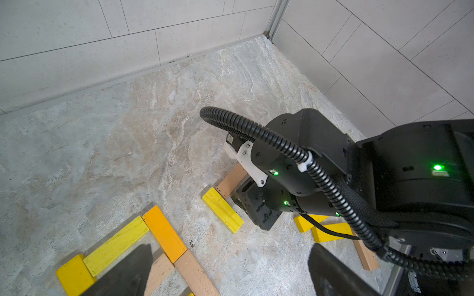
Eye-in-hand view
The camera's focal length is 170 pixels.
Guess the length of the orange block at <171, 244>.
~8.7 cm
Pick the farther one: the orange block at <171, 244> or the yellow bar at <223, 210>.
The yellow bar
